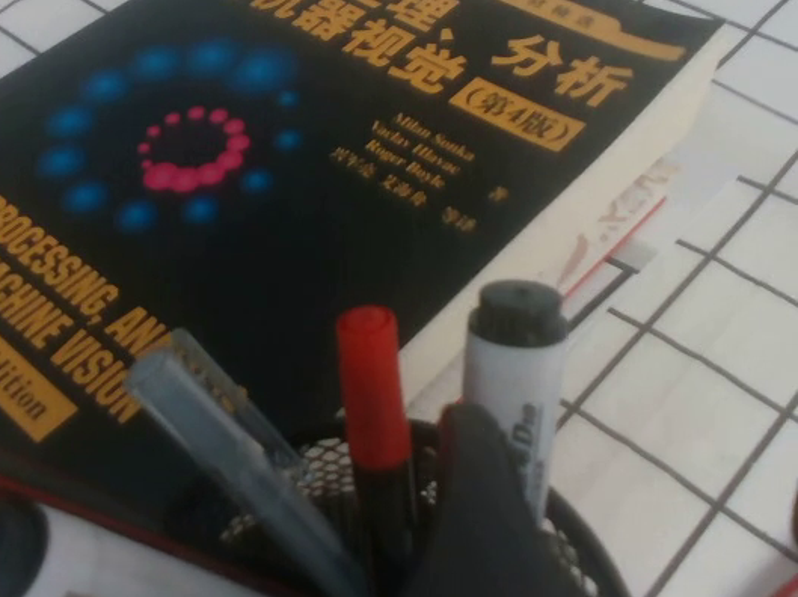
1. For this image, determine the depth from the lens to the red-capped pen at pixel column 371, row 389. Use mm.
approx. 137 millimetres
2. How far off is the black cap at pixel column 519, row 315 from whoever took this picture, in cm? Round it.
approx. 14 centimetres
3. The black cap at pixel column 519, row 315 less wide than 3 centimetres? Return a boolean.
true
